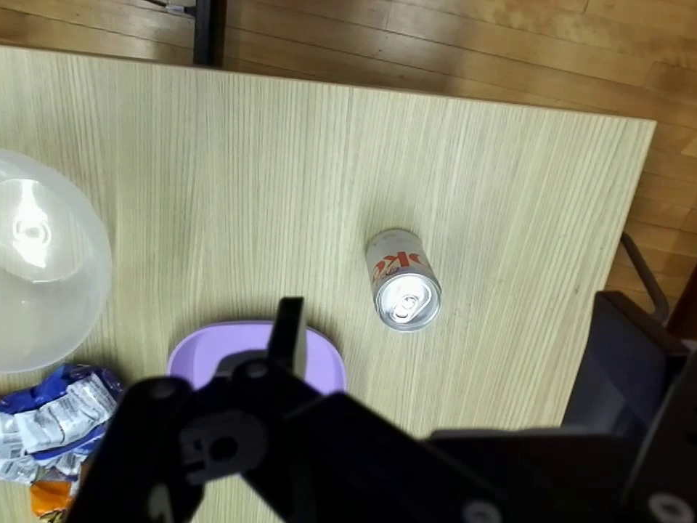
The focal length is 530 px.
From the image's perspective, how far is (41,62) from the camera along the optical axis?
0.450m

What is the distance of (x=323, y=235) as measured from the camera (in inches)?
20.36

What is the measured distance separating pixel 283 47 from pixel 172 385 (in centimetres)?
115.1

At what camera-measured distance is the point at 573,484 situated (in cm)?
8.2

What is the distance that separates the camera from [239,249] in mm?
521

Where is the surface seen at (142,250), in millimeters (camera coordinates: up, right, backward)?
(11, -201, -519)

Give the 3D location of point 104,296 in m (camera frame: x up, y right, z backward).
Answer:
(-0.029, -0.207, -0.449)

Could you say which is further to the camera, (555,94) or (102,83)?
(555,94)

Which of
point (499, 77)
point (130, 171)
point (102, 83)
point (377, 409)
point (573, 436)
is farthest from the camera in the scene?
point (499, 77)

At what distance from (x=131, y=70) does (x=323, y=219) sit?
0.211 m

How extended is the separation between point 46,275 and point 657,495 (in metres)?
0.569

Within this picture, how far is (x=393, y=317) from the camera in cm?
43.6

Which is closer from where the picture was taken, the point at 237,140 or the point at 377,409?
the point at 237,140

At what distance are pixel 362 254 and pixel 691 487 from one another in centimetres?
45.7

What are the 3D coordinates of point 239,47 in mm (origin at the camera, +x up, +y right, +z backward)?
(463, -235, -1143)

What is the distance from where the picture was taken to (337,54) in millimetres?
1151

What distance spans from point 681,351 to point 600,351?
3.4 centimetres

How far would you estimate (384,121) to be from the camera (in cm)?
47.5

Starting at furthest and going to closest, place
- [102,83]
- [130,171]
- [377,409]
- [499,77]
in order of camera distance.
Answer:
[499,77], [377,409], [130,171], [102,83]

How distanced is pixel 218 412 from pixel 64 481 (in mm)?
588

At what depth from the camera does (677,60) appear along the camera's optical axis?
1.162m

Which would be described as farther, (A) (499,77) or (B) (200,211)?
(A) (499,77)

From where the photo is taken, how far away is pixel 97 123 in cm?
47.0
